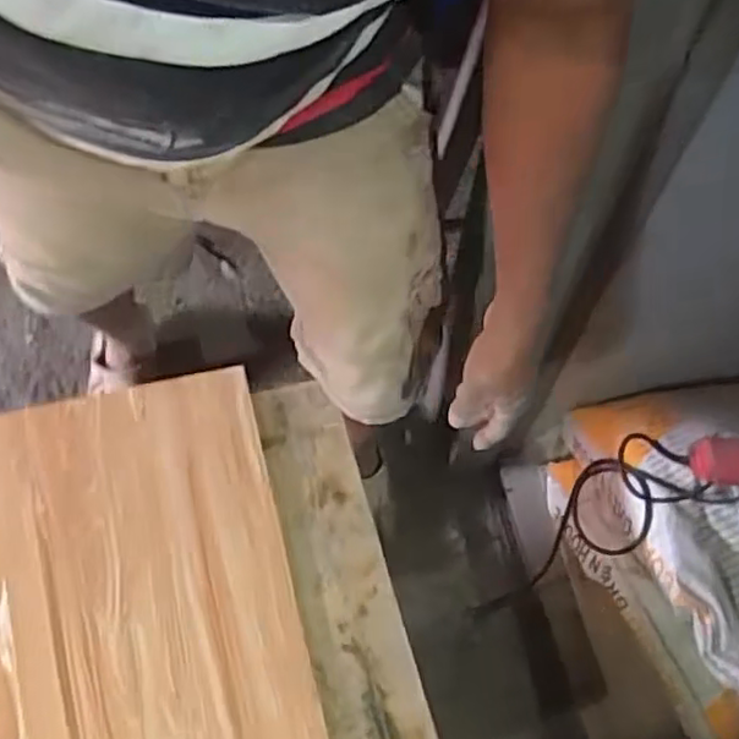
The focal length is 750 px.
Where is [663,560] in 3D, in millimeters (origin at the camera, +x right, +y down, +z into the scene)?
(416, 271, 1009)

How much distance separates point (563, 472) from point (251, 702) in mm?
713

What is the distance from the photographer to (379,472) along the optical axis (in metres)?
1.267

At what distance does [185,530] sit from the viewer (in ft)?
2.860

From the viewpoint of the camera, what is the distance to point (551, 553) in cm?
129.7

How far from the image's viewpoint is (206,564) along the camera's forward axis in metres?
0.852

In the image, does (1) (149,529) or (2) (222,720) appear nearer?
(2) (222,720)

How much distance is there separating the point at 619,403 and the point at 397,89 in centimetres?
77.2

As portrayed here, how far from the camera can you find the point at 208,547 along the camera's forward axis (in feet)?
2.823

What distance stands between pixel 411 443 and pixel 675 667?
569mm

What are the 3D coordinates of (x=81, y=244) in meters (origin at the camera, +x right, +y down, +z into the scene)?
(-0.295, -0.128, 0.836)

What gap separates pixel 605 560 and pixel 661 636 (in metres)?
0.145

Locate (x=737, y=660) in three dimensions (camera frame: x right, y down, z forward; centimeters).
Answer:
(50.5, 40.0, 96.1)

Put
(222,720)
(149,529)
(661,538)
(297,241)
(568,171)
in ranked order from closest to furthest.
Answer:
1. (568,171)
2. (297,241)
3. (222,720)
4. (149,529)
5. (661,538)

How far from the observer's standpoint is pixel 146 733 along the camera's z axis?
0.773 meters

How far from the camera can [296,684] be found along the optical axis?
2.607 ft

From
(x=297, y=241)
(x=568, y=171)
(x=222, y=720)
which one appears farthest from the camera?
(x=222, y=720)

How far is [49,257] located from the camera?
0.827 meters

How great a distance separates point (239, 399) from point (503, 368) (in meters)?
0.425

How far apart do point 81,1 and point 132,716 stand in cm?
67.7

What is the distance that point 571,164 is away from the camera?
1.656 ft

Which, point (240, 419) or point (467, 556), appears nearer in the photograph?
point (240, 419)
